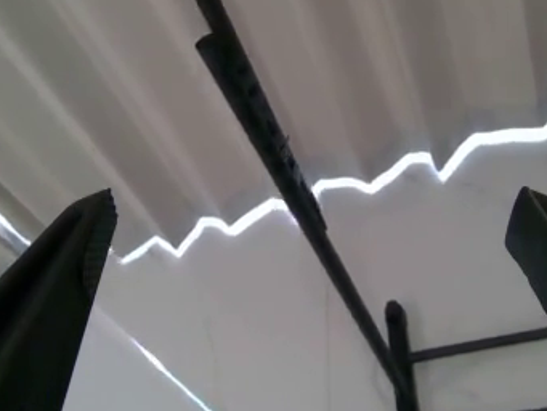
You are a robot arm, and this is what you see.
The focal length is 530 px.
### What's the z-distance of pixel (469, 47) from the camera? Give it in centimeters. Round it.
Looks like 121 centimeters.

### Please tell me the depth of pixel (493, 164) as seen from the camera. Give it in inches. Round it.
Its depth is about 48 inches.

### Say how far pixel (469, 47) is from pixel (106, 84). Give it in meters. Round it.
They're about 0.85 meters apart.

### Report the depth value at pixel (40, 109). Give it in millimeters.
About 1281 millimeters from the camera.

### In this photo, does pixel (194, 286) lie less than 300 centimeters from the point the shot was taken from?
yes

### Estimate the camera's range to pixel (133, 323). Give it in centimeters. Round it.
131 centimeters.

